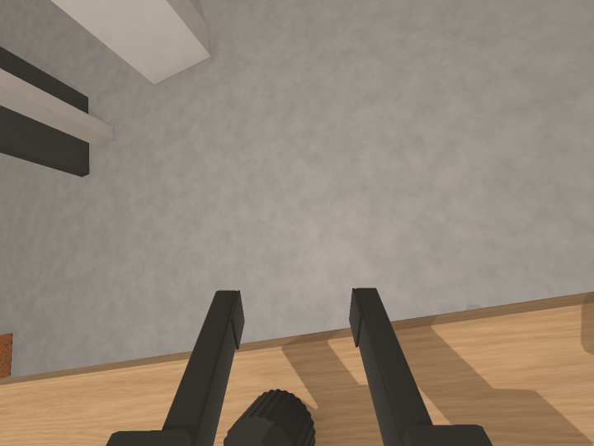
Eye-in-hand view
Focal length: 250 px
Please compare point (x=70, y=349) and the cap at (x=273, y=423) and say which is nearer to the camera.
[1] point (x=70, y=349) [2] the cap at (x=273, y=423)
Answer: [2] the cap at (x=273, y=423)
Compute the depth of point (x=100, y=400) in camera coordinates.
[1] 19.3 centimeters [2] 11.2 centimeters [3] 6.5 centimeters [4] 33.2 centimeters
Answer: [1] 19.3 centimeters
What's the as-the-crow-flies distance from point (x=140, y=253) to the cap at (x=273, y=423)?
[1] 227.5 centimeters [2] 111.5 centimeters [3] 26.8 centimeters [4] 54.7 centimeters
Answer: [2] 111.5 centimeters
please estimate depth for point (x=140, y=253)
[1] 64.8 centimeters [2] 104.1 centimeters
Answer: [2] 104.1 centimeters
How much deeper does point (x=42, y=215) sit in the image than point (x=558, y=276)?
[1] 64.0 centimeters [2] 92.6 centimeters
Answer: [1] 64.0 centimeters
